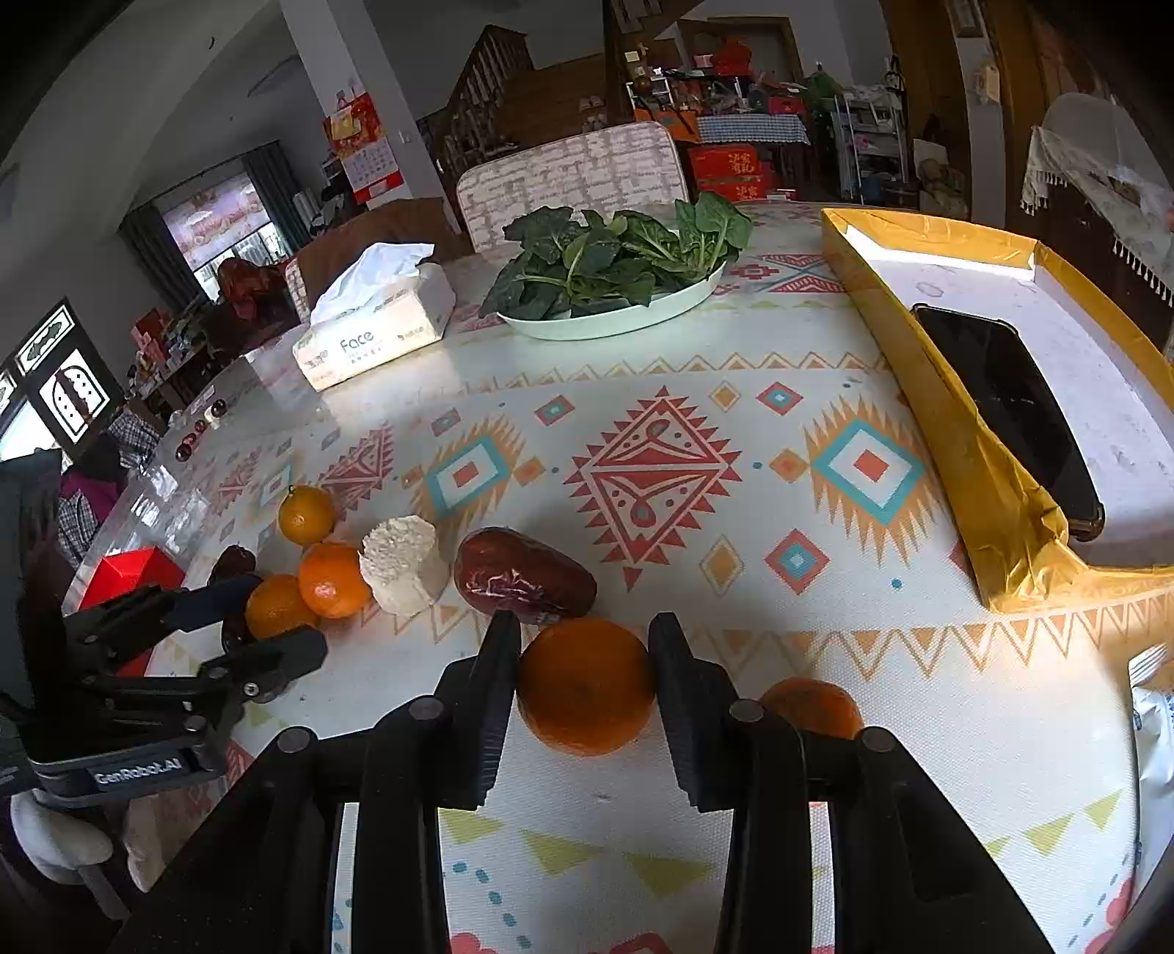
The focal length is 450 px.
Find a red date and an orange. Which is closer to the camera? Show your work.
Red date: at (523, 574), depth ≈ 13.8 cm
Orange: at (585, 687), depth ≈ 10.0 cm
Comparison: 10.0 < 13.8
Closer to the camera: orange
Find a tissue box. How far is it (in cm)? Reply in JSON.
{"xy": [375, 331], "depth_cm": 33.2}
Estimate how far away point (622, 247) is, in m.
0.23
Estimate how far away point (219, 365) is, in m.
2.65
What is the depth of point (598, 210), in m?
0.68
